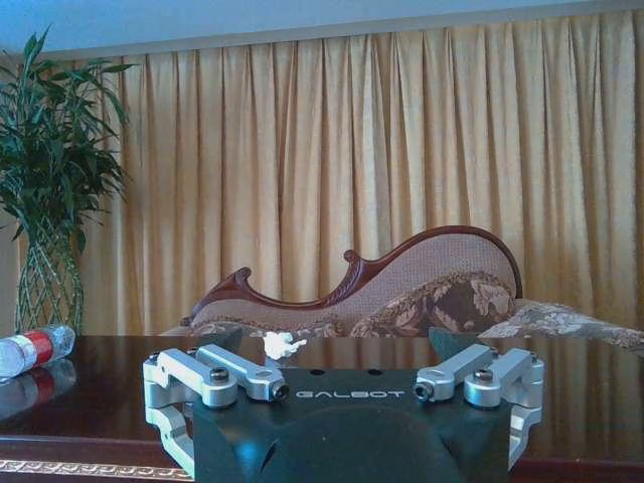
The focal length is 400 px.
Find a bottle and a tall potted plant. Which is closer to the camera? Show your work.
Bottle: pixel (30, 349), depth ≈ 61.3 cm
Tall potted plant: pixel (58, 168), depth ≈ 198.4 cm
Comparison: 61.3 < 198.4
Closer to the camera: bottle
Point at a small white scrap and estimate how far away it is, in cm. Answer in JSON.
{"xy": [278, 346], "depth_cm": 68.3}
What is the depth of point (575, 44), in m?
2.41
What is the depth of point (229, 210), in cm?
264.1
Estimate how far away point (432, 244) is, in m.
1.94
